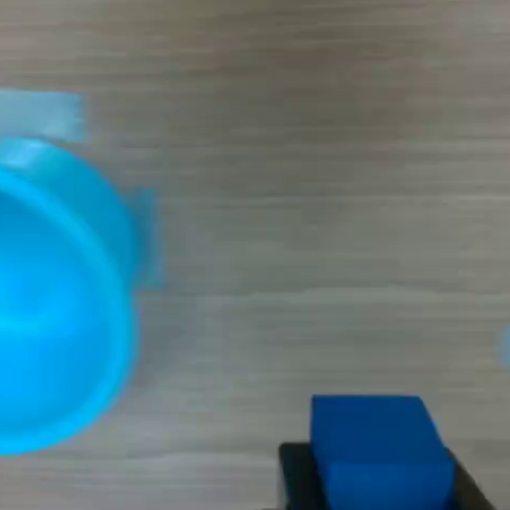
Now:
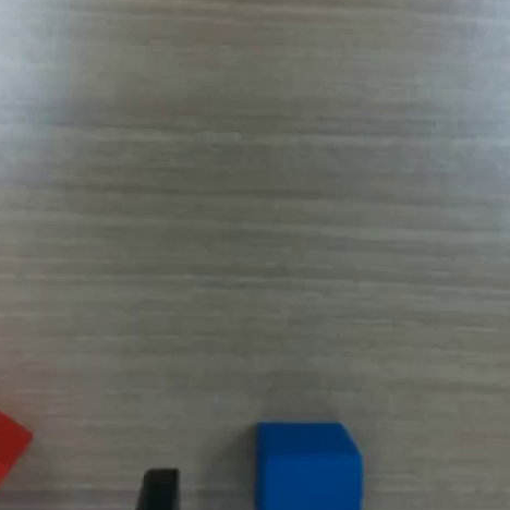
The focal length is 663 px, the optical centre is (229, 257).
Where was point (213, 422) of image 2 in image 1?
out of view
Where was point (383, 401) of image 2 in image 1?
out of view
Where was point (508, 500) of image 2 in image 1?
out of view
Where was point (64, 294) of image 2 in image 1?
out of view
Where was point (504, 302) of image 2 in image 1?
out of view
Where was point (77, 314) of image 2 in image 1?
out of view
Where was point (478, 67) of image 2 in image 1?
out of view
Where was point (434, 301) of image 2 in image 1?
out of view
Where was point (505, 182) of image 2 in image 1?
out of view
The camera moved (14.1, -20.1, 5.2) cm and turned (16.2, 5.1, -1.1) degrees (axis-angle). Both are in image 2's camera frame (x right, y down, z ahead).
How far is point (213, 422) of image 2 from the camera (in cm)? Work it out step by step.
Same point in image 1: out of view, so can't triangulate
Depth ≈ 19.8 cm
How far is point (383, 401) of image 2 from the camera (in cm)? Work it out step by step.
Same point in image 1: out of view, so can't triangulate
Depth ≈ 20.0 cm
